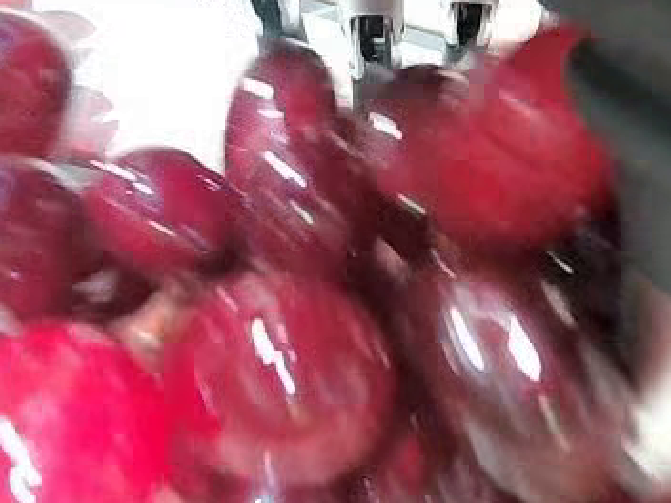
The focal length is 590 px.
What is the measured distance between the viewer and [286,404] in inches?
3.25

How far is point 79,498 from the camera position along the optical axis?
0.085 metres

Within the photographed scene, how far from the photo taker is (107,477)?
87 mm

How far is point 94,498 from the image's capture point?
8.6cm

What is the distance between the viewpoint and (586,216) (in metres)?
0.077

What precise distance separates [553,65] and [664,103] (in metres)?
0.019

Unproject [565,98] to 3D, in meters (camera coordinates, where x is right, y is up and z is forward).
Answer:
(0.028, 0.019, 0.068)

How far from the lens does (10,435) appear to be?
85 mm

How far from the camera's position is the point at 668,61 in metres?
0.051

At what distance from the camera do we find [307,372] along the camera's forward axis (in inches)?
3.23

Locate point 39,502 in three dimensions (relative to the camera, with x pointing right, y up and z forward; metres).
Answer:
(-0.037, -0.032, 0.084)

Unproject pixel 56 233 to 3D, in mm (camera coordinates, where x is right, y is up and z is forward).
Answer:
(-39, 3, 92)

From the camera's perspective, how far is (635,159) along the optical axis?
0.058 meters
